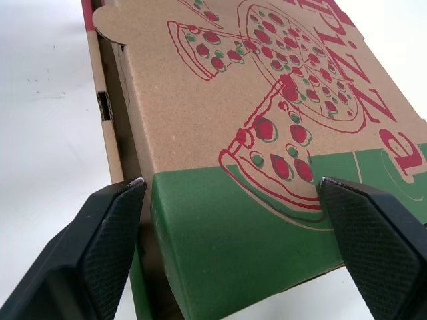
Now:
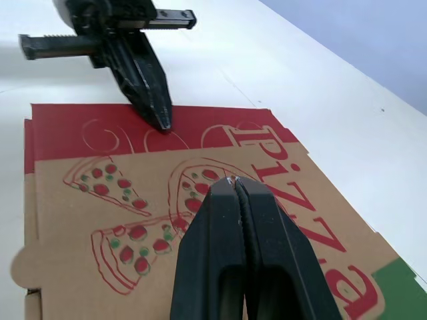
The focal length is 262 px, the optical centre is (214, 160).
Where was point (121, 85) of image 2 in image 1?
out of view
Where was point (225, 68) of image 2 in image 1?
out of view
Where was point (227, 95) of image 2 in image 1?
out of view
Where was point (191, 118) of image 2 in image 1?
out of view
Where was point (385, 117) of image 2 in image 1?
out of view
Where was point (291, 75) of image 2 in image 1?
out of view
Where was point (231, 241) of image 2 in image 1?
on the gripper
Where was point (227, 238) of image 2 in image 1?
on the gripper
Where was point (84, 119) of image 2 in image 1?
out of view
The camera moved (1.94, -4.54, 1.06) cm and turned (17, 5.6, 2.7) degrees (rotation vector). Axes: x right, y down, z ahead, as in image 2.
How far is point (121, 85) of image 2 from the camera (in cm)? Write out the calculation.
Match in image 1: out of view, so can't triangulate
Depth ~ 18.4 cm
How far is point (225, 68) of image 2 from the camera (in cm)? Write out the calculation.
Match in image 1: out of view, so can't triangulate
Depth ~ 41.8 cm
